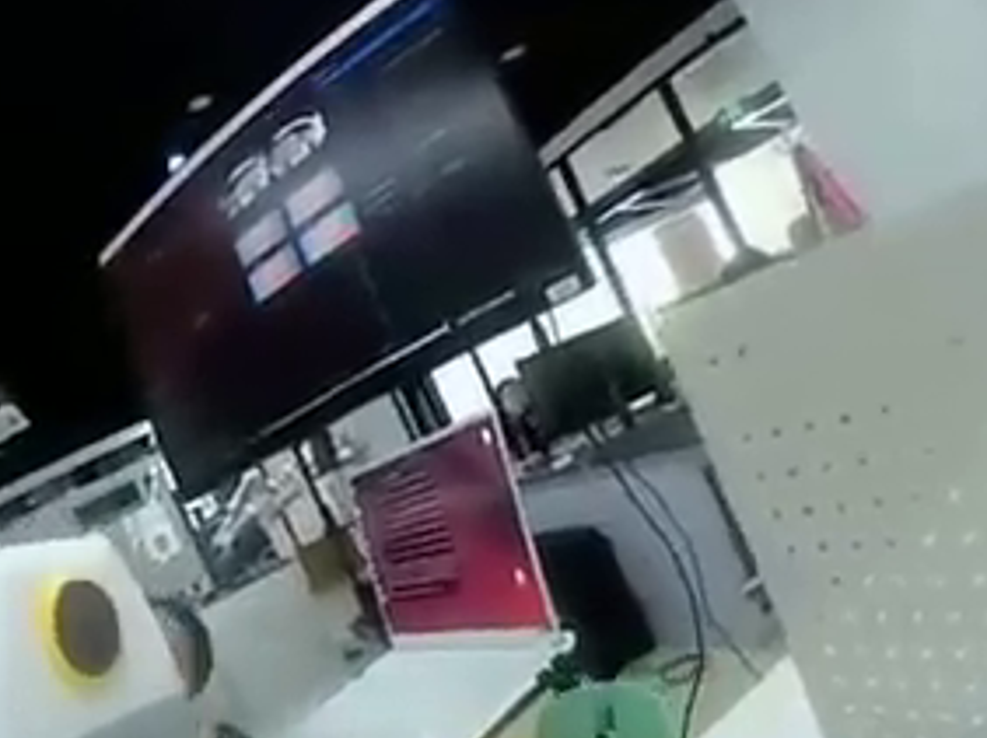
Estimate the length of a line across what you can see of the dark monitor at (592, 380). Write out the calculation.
Real size ≈ 38.7 cm
Edges: (574, 337), (608, 418)
Size in pixels = sqrt((608 - 574)^2 + (418 - 337)^2) = 88 px
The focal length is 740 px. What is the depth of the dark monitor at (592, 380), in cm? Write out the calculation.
Distance from the camera = focal length * real size / size in pixels = 740 * 38.7 / 88 = 325.4 cm
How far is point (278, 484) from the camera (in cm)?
449.2
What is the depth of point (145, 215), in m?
0.750
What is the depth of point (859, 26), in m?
2.408
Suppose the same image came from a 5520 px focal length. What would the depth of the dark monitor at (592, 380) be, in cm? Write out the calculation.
Distance from the camera = focal length * real size / size in pixels = 5520 * 38.7 / 88 = 2427.5 cm
